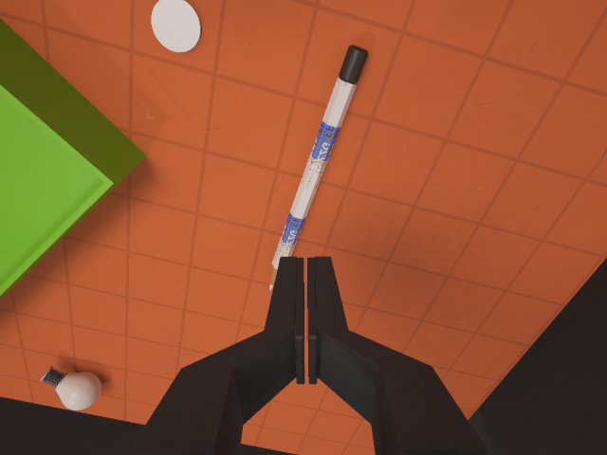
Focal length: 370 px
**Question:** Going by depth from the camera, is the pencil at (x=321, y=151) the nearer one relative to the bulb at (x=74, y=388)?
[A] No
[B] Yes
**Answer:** [B] Yes

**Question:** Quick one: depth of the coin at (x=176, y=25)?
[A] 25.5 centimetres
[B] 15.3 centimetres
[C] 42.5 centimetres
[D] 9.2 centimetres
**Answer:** [B] 15.3 centimetres

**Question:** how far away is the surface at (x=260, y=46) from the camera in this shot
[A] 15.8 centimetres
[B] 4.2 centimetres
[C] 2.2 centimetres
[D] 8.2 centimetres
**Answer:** [A] 15.8 centimetres

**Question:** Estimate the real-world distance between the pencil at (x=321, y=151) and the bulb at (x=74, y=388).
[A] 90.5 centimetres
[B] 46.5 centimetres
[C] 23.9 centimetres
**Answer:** [C] 23.9 centimetres

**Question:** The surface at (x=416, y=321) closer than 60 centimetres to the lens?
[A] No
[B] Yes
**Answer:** [B] Yes

